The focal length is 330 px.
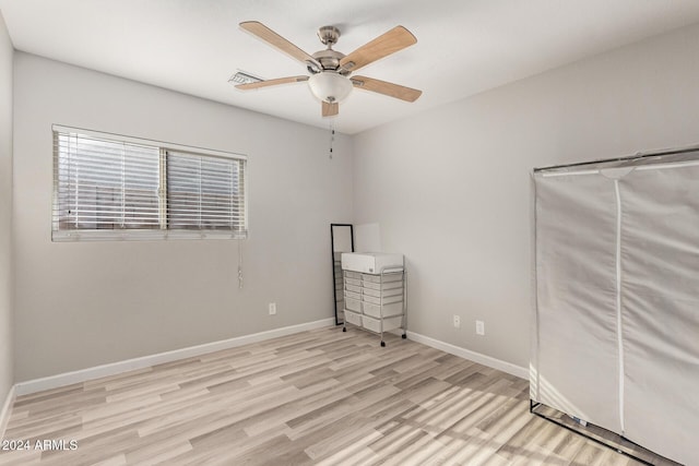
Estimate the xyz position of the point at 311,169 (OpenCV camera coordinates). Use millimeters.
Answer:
(-462, -777, 4086)

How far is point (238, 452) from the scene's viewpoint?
6.01ft

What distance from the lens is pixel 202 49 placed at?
235cm

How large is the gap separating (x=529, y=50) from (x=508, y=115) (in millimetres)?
593

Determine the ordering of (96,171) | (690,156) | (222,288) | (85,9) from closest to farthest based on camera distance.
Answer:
(690,156) < (85,9) < (96,171) < (222,288)

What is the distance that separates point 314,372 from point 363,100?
2577 mm

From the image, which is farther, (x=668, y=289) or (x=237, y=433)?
(x=237, y=433)

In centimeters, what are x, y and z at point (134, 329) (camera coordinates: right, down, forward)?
(-184, 83, 286)

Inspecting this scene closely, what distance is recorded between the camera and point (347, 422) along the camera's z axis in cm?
210

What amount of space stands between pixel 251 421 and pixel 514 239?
2.42 meters

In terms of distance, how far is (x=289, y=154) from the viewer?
389 cm

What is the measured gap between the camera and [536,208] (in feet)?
7.28

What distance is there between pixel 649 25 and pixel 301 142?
10.2 feet

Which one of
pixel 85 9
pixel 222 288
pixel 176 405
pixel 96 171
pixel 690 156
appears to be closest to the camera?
pixel 690 156

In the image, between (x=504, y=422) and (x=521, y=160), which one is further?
(x=521, y=160)

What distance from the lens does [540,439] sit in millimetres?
1935

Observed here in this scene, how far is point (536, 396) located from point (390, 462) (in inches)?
44.5

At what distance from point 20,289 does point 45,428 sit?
1020mm

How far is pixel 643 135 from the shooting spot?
2.19m

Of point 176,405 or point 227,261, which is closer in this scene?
point 176,405

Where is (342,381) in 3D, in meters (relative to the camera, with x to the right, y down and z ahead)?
(-0.06, 1.19, 2.67)

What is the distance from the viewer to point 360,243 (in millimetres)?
4371

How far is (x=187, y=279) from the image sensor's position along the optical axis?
3.16m
